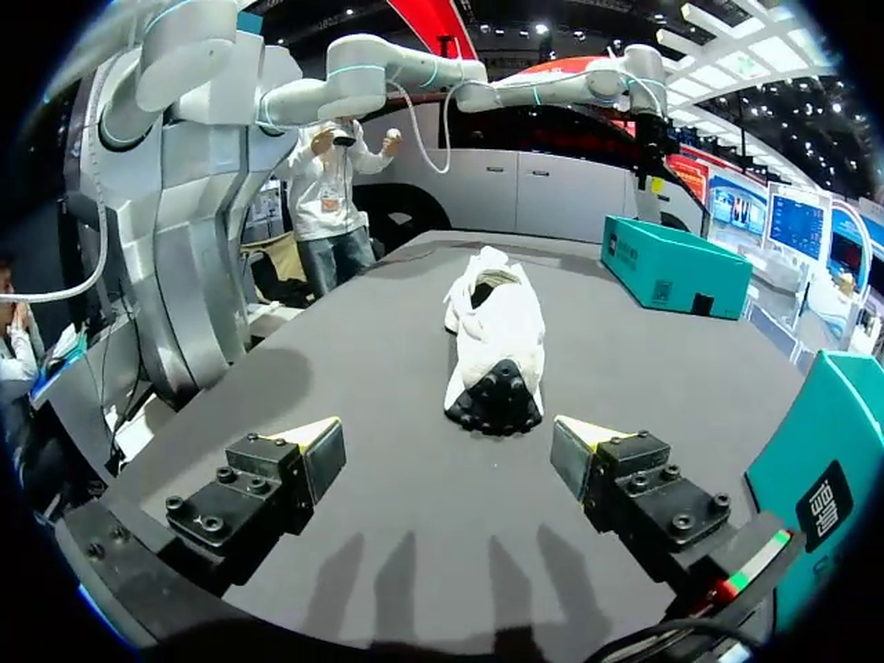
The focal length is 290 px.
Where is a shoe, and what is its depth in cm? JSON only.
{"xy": [492, 397], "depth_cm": 21.4}
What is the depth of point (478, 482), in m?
0.197
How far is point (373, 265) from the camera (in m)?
0.718
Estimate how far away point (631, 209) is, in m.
2.209
